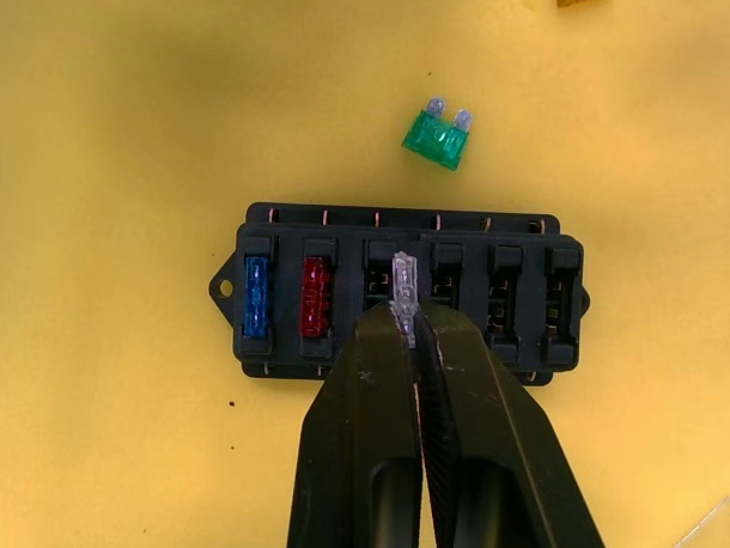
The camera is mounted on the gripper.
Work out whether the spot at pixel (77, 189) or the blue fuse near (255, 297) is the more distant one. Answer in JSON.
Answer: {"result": "spot at pixel (77, 189)"}
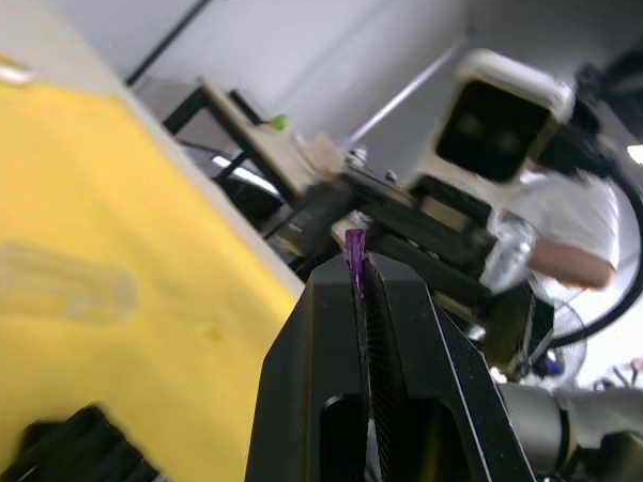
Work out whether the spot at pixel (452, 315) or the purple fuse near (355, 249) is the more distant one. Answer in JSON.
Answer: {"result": "spot at pixel (452, 315)"}
